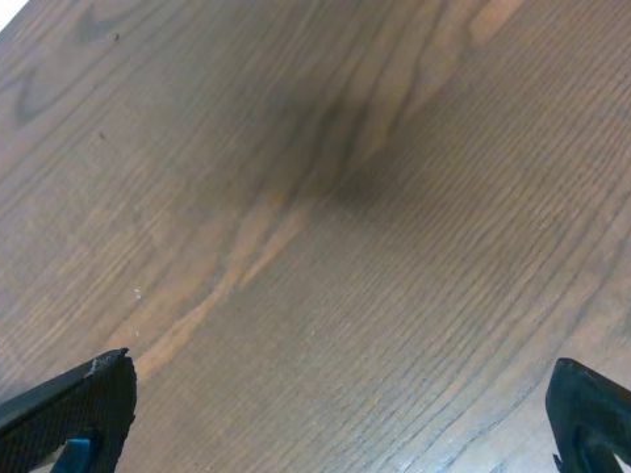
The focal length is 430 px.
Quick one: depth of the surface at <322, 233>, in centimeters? About 28.2 cm from the camera.
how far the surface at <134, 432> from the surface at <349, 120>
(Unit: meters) Just about 0.260 m.
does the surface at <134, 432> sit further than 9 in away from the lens yep
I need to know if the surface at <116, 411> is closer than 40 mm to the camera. nope
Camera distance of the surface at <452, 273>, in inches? The camera is 10.0 in from the surface at <452, 273>.
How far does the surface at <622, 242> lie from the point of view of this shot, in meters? It's roughly 0.229 m from the lens.
